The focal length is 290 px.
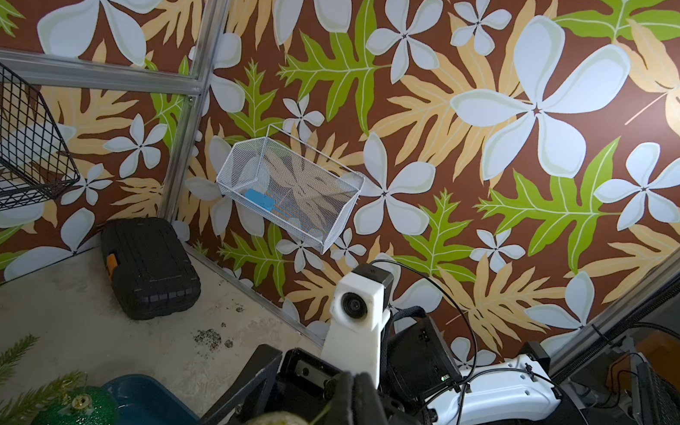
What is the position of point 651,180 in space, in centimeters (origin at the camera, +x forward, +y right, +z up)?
(48.9, 55.3, 5.4)

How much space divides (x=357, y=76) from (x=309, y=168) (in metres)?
0.218

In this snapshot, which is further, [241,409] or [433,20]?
[433,20]

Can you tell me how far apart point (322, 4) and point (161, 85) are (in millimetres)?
357

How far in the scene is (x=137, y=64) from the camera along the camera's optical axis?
22.86 inches

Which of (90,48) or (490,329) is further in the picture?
(490,329)

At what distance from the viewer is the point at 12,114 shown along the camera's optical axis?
1.491 feet

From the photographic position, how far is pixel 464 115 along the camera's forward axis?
1.834ft

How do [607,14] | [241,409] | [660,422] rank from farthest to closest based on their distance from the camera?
1. [660,422]
2. [607,14]
3. [241,409]

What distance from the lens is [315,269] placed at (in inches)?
30.68

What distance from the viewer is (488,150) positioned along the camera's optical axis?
56.1 cm

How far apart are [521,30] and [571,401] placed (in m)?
0.536

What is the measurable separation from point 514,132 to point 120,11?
71.2 cm

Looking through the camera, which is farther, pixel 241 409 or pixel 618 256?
pixel 618 256

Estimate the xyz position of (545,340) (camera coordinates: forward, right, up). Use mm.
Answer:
(626, 471, -274)

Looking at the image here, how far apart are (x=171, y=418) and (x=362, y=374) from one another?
21.83 inches

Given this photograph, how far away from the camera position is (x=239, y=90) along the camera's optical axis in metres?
0.705

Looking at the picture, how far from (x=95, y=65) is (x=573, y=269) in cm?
94.3

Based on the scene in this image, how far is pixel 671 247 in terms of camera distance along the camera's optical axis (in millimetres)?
505

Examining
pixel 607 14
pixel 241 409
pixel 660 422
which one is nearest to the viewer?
pixel 241 409

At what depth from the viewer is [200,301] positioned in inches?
27.87

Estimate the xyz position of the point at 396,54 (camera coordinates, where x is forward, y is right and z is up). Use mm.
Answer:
(571, 112, 286)

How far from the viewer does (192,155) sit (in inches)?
31.71
